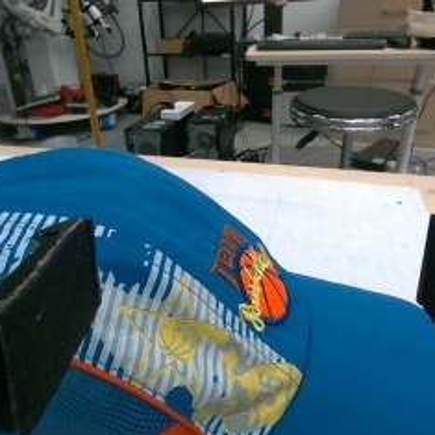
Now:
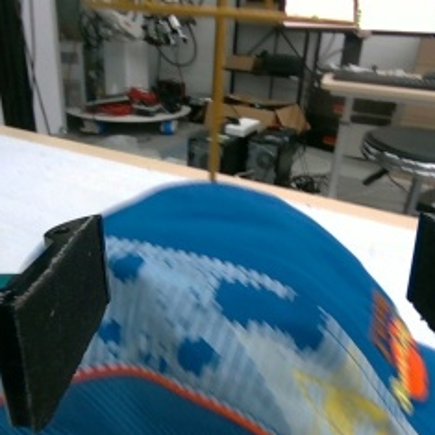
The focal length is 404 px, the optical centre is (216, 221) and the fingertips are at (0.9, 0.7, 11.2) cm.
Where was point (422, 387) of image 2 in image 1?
[280, 308]
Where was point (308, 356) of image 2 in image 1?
[138, 292]
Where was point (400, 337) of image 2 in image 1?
[256, 266]
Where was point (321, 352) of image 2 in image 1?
[150, 286]
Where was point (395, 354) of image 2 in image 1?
[245, 281]
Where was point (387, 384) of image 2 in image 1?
[233, 308]
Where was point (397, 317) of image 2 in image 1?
[255, 249]
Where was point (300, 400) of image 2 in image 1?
[127, 331]
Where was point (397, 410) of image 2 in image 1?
[245, 329]
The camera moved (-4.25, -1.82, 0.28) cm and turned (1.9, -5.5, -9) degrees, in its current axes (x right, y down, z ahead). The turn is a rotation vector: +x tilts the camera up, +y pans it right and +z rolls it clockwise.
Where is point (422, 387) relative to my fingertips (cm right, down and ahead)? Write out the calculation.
In image 1: (280, 308)
Lens distortion: small
With the camera's turn undone = (280, 308) rotated by (-1.9, 5.5, 9) degrees = (305, 336)
Shift in x = 305 - 422 = -117 px
Pixels from centre = 305 - 216 = 89 px
Depth = (focal length × move right - pixels from centre × move ahead) / shift = (404 × (-4.25) - 89 × 0.28) / (-117) = (-1717 - 24.92) / (-117) = -1741.92 / (-117) = 14.9 cm
Right of the camera = (x - centre x) × depth / focal length = (422 - 216) × 14.9 / 404 = 7.6 cm
Down from the camera = (y - centre y) × depth / focal length = (387 - 221) × 14.9 / 404 = 6.1 cm
Offset = (right, down, depth) - fingertips = (7.6, 6.1, 14.9) - (0.9, 0.7, 11.2) = (6.7, 5.4, 3.7) cm
Between the fingers? no
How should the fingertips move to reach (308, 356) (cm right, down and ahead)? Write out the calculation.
In image 1: (138, 292)
Lens distortion: small
With the camera's turn undone = (138, 292) rotated by (-1.9, 5.5, 9) degrees = (166, 295)
Shift in x = 166 - 308 = -142 px
Pixels from centre = 166 - 216 = -50 px
Depth = (focal length × move right - pixels from centre × move ahead) / shift = (404 × (-4.25) - (-50) × 0.28) / (-142) = (-1717 - (-14)) / (-142) = -1703 / (-142) = 12.0 cm
Right of the camera = (x - centre x) × depth / focal length = (308 - 216) × 12.0 / 404 = 2.7 cm
Down from the camera = (y - centre y) × depth / focal length = (356 - 221) × 12.0 / 404 = 4.0 cm
Offset = (right, down, depth) - fingertips = (2.7, 4.0, 12.0) - (0.9, 0.7, 11.2) = (1.8, 3.3, 0.8) cm
Between the fingers? no
